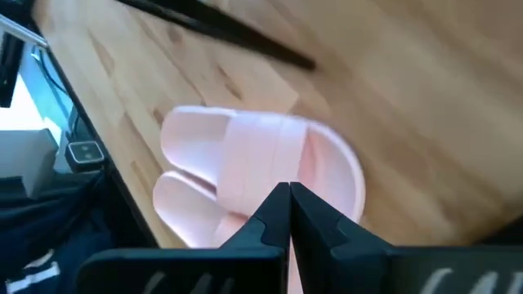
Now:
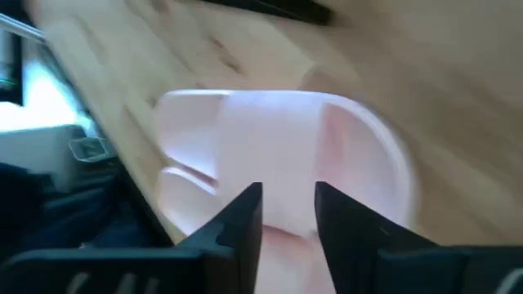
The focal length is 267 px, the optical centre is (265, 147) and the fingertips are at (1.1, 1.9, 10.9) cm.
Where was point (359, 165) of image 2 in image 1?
[328, 174]
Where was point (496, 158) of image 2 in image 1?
[421, 175]
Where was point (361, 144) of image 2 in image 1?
[331, 159]
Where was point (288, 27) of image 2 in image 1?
[281, 68]
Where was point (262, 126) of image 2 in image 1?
[259, 139]
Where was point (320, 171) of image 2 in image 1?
[300, 179]
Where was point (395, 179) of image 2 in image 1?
[352, 185]
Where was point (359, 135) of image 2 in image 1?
[330, 153]
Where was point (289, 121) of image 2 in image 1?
[280, 136]
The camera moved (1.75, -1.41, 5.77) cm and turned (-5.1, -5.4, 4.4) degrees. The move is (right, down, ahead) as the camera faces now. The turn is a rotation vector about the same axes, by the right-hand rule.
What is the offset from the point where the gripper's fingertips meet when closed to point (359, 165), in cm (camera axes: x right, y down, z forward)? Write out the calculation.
Match in image 1: (328, 174)
Lens distortion: small
Without the rotation = (328, 174) rotated by (5.1, 5.4, -4.4) degrees = (356, 145)
Shift in y = 145 - 165 = -20 px
Pixels from centre = 145 - 147 = -2 px
Depth = (focal length · move down - pixels from centre · move ahead) / shift = (267 · (-1.41) - (-2) · 5.77) / (-20) = (-376.47 - (-11.54)) / (-20) = -364.93 / (-20) = 18.2 cm
Right of the camera = (x - centre x) · depth / focal length = (359 - 265) · 18.2 / 267 = 6.4 cm
Down from the camera = (y - centre y) · depth / focal length = (165 - 147) · 18.2 / 267 = 1.2 cm
From the fingertips = (right, down, depth) - fingertips = (6.4, 1.2, 18.2) - (1.1, 1.9, 10.9) = (5.3, -0.7, 7.3) cm
Would the fingertips close on that exact spot? no
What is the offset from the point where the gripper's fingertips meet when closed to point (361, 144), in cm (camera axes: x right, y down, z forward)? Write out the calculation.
Match in image 1: (331, 159)
Lens distortion: small
Without the rotation = (331, 159) rotated by (5.1, 5.4, -4.4) degrees = (358, 129)
Shift in y = 129 - 144 = -15 px
Pixels from centre = 129 - 147 = -18 px
Depth = (focal length · move down - pixels from centre · move ahead) / shift = (267 · (-1.41) - (-18) · 5.77) / (-15) = (-376.47 - (-103.86)) / (-15) = -272.61 / (-15) = 18.2 cm
Right of the camera = (x - centre x) · depth / focal length = (361 - 265) · 18.2 / 267 = 6.5 cm
Down from the camera = (y - centre y) · depth / focal length = (144 - 147) · 18.2 / 267 = -0.2 cm
From the fingertips = (right, down, depth) - fingertips = (6.5, -0.2, 18.2) - (1.1, 1.9, 10.9) = (5.4, -2.1, 7.3) cm
Would the fingertips close on that exact spot? no
